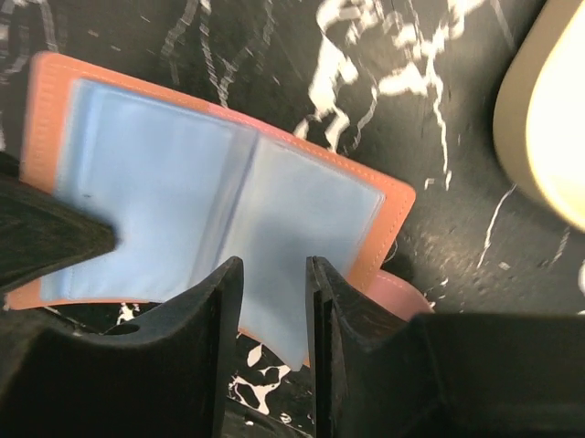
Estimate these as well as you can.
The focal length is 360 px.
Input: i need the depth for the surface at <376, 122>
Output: 15.1cm
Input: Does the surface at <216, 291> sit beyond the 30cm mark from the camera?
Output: no
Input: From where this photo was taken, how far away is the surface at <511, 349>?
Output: 3.2cm
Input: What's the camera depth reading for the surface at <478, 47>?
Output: 13.6cm
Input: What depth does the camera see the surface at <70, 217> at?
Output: 13.4cm
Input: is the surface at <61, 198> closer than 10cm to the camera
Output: no
